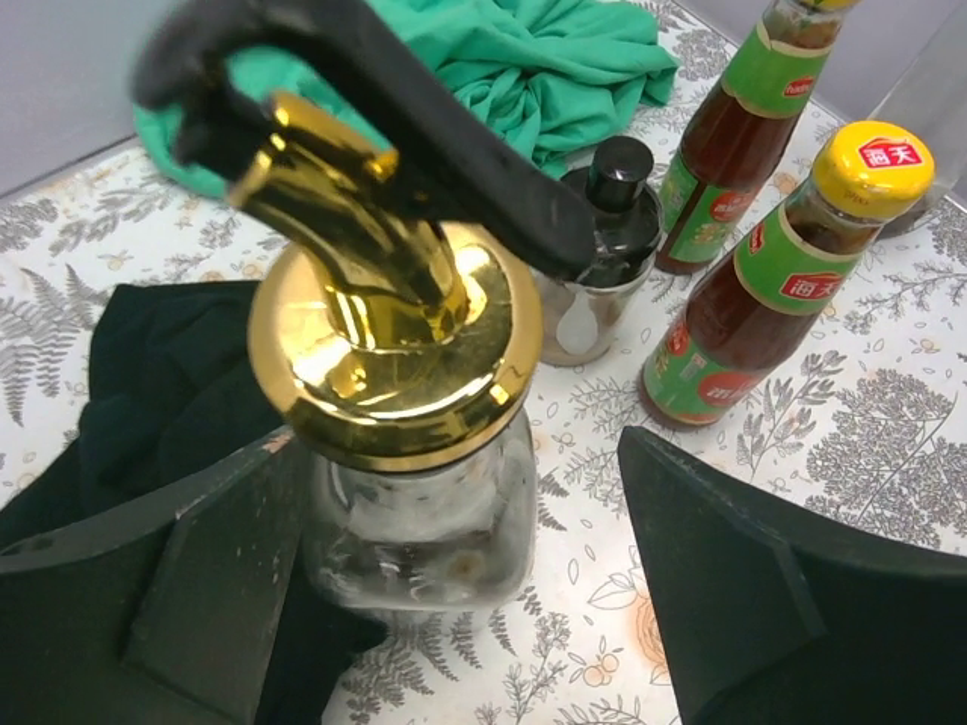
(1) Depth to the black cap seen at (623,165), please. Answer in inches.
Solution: 9.7in
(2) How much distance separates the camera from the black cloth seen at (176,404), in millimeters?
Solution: 288mm
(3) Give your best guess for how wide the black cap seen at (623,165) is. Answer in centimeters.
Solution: 2.4cm
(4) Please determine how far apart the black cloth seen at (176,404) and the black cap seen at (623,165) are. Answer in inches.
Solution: 9.2in
